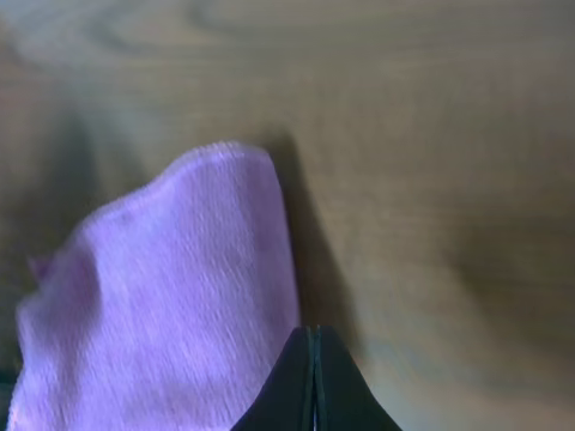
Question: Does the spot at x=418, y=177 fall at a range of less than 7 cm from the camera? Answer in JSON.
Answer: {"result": false}

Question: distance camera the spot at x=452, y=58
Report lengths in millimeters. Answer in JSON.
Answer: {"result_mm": 176}

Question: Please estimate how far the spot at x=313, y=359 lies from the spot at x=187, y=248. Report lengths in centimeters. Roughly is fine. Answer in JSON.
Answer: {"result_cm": 10}

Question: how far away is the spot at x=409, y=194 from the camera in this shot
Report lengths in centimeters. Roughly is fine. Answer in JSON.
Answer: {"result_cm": 17}

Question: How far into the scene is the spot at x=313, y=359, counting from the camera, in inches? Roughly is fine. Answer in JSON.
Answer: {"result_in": 3}

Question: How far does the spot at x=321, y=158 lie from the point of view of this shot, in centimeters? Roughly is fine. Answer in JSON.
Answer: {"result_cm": 19}

